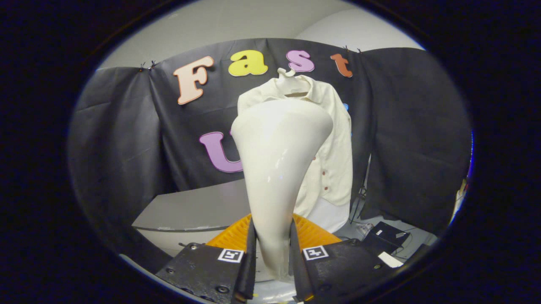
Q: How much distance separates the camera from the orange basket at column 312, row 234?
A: About 0.089 meters from the camera.
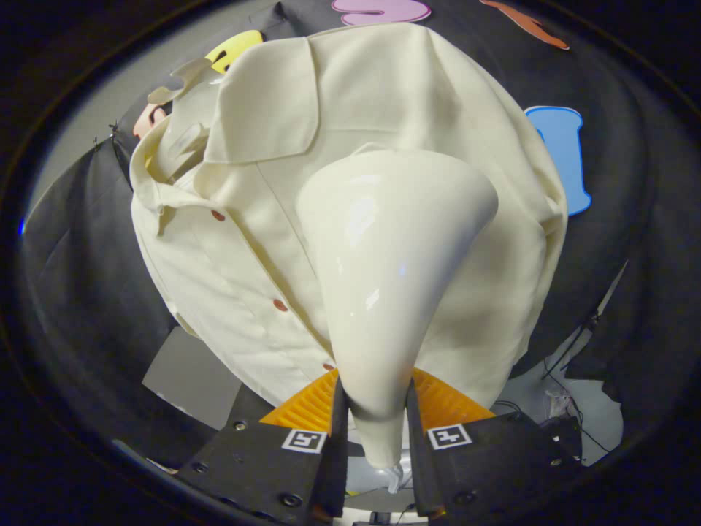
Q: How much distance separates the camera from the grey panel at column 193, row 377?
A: About 0.412 meters from the camera.
